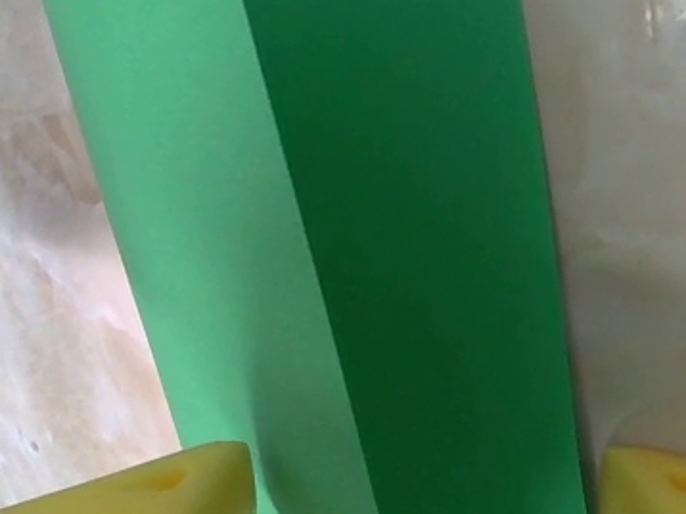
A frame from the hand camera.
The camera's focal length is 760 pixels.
<question>Lining up with the green sheet @ column 353, row 317 — what's the left/right and up/down move for the gripper? Reply in plain English.</question>
<answer>It needs 8mm left and 27mm up.</answer>
